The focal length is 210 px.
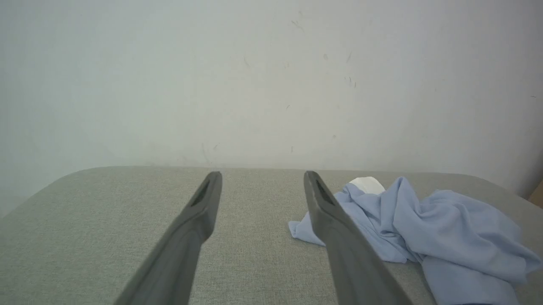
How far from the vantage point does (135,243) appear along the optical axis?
0.868ft

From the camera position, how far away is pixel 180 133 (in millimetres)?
601

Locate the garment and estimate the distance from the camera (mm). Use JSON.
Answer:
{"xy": [424, 224], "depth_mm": 223}

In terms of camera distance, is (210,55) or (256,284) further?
(210,55)

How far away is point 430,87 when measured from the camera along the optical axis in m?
0.602

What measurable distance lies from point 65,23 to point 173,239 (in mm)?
678

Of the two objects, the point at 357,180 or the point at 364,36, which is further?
the point at 364,36

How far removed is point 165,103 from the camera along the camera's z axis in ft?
1.842

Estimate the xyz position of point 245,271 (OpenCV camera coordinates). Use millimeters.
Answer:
(-27, 140, 237)

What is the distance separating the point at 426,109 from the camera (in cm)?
63.2

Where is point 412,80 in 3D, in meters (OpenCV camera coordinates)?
(0.410, -0.195, 0.588)

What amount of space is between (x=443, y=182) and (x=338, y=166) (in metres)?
0.276

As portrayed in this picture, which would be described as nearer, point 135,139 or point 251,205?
point 251,205

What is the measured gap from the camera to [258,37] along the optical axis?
1.679ft

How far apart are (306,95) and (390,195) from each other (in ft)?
1.236

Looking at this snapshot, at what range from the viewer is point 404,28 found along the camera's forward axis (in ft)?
1.732

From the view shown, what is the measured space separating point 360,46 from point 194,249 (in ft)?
2.014

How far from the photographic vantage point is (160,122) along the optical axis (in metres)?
0.582
